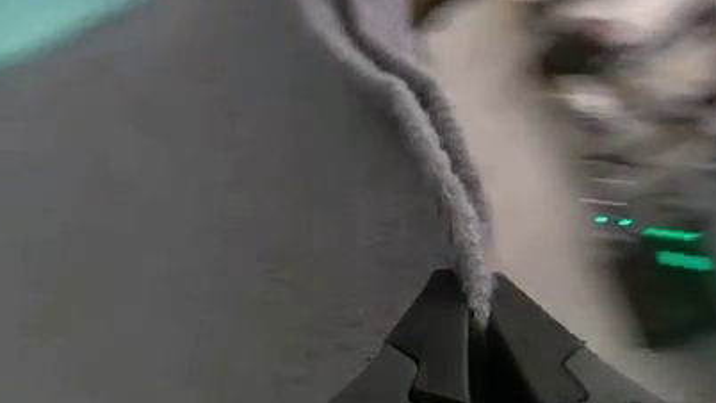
<question>Find the real distance, not the image one, between point <483, 47> and point <517, 245>.</question>
<answer>Approx. 1.15 m.</answer>
<question>What's the distance to point <517, 245> from the camera position?</question>
<answer>Approx. 3.28 m.</answer>
<question>Say the depth of point <665, 97>.</question>
<answer>Approx. 3.02 m.</answer>
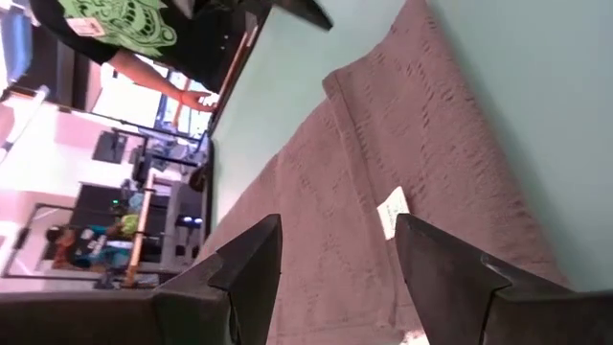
<question>Find the real distance, not the image one, between point <401, 300> and point <572, 191>.</question>
<answer>Approx. 0.10 m.</answer>
<question>What's the distance to point <483, 242> from the camera position?</question>
<answer>Approx. 0.15 m.</answer>
<question>Say the depth of point <463, 310>.</question>
<answer>Approx. 0.07 m.</answer>
